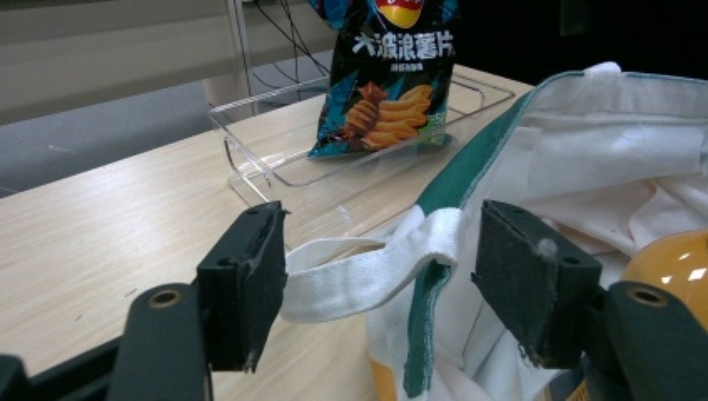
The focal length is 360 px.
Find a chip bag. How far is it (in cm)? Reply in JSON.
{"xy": [384, 106], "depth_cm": 34.4}
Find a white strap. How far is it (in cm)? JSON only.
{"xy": [338, 288], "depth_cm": 12.2}
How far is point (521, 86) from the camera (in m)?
0.584
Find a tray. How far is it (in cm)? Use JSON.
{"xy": [374, 181], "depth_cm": 37.0}
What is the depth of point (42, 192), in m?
0.351
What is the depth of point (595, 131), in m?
0.242
